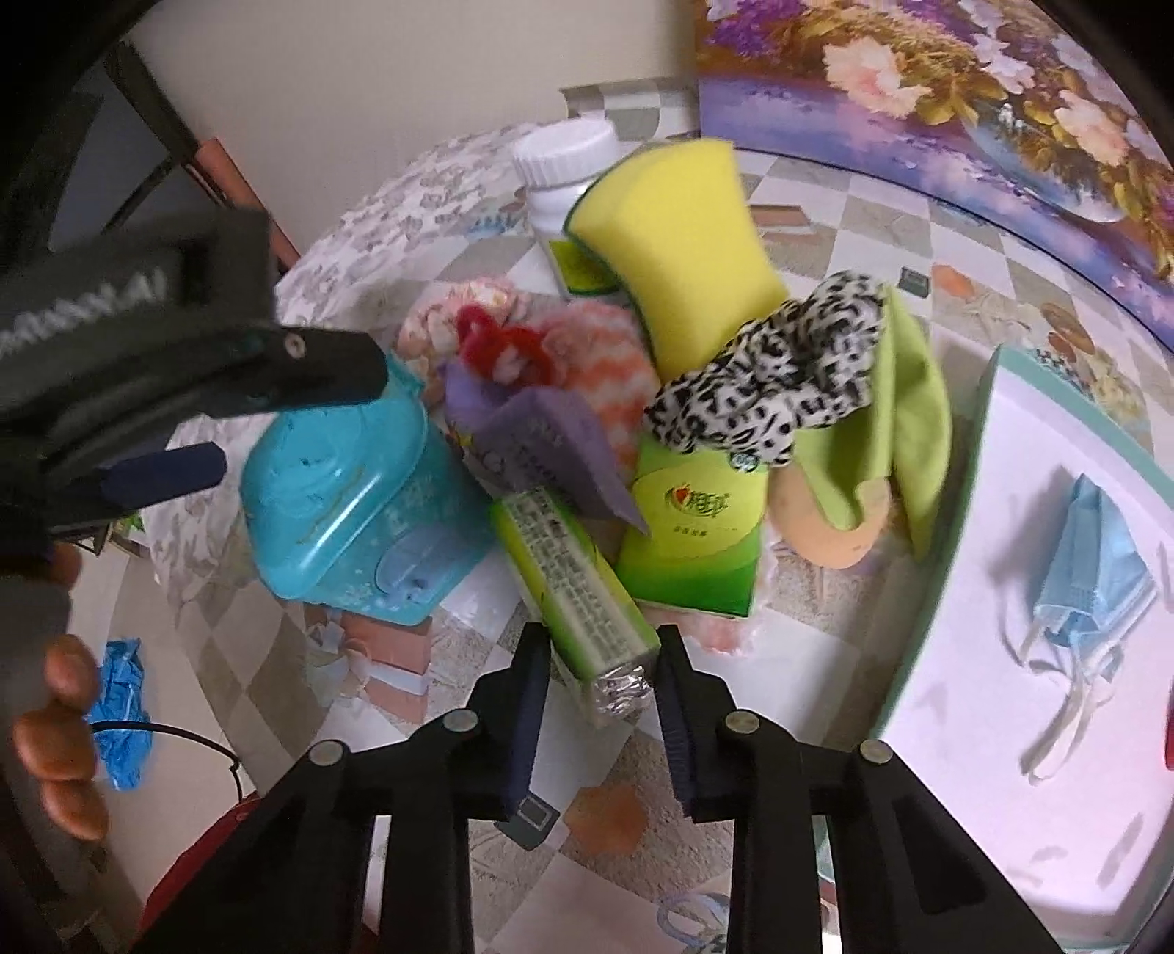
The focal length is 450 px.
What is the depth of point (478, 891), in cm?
13.7
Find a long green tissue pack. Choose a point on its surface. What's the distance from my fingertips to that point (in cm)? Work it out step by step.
Where the fingertips would meet: pixel (598, 641), depth ≈ 12.9 cm
Long green tissue pack: pixel (579, 601), depth ≈ 11.0 cm
Ahead = object depth - fingertip depth = 11.0 - 12.9 = -1.9 cm
Right of the fingertips ≈ -0.5 cm
Down from the fingertips ≈ -1.6 cm
Total distance = √(ahead² + right² + down²) = √((-1.9)² + (-0.5)² + (-1.6)²) = 2.5 cm
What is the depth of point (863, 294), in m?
0.106
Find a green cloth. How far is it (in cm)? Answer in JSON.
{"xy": [910, 410], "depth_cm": 13.7}
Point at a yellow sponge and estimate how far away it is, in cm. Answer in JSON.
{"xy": [676, 249], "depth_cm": 13.6}
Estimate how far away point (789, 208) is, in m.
0.237
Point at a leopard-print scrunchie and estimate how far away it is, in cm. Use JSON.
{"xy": [771, 382], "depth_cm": 13.2}
